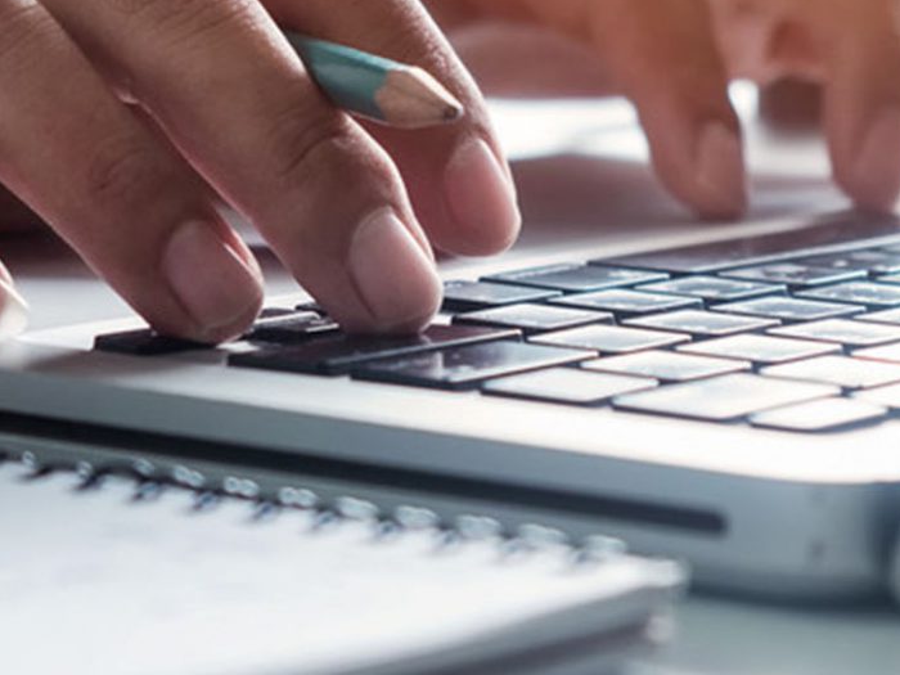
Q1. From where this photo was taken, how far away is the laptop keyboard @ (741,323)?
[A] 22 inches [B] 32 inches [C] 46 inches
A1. A

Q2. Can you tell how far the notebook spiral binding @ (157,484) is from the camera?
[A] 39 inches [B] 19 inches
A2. B

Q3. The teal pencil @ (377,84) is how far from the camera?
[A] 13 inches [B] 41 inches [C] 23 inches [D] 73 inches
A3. C

